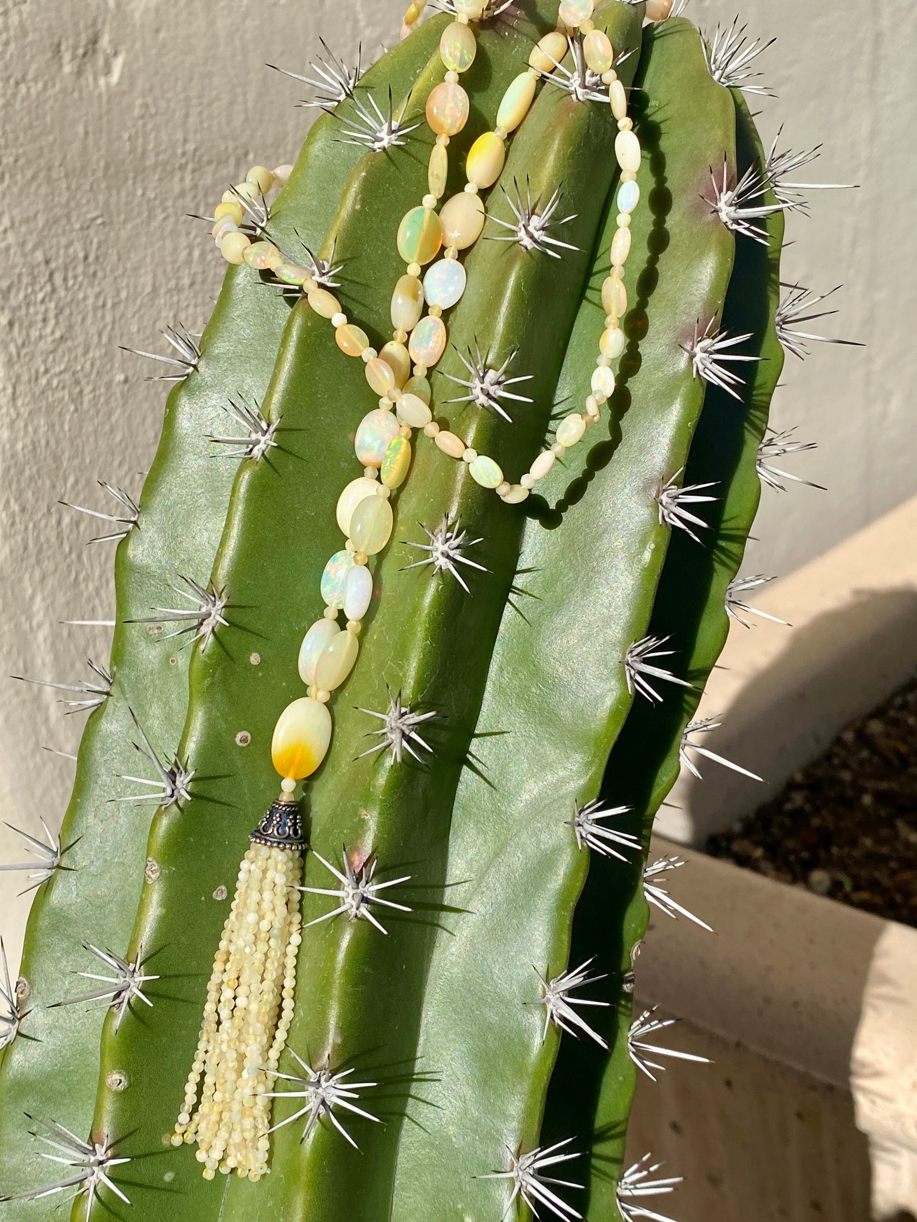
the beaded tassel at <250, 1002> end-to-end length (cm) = 8
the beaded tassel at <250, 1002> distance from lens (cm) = 31
